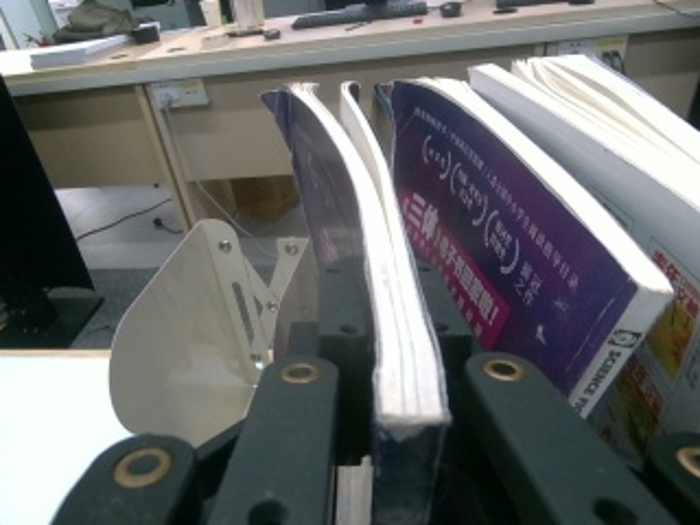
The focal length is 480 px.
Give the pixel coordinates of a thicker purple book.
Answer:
(512, 252)

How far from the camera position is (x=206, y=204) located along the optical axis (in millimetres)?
1789

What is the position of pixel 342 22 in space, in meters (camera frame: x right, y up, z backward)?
(-0.027, 0.763, -1.512)

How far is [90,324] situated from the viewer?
5.009 feet

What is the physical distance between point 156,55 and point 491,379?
1.603 m

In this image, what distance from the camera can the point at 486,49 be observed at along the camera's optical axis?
1314mm

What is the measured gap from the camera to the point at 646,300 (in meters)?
0.084

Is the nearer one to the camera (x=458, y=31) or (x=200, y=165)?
(x=458, y=31)

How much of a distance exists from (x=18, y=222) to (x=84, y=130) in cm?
38.5

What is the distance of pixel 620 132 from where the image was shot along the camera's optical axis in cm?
14.8

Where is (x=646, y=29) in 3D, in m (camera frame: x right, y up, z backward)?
(0.756, 0.596, -1.243)

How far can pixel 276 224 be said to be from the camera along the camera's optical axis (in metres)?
1.958

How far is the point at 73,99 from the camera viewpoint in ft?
4.829

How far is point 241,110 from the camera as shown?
1.470 meters

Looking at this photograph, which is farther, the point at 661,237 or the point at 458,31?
the point at 458,31

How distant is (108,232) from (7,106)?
97.1 centimetres

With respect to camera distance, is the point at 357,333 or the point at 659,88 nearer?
the point at 357,333

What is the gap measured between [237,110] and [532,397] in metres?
1.537
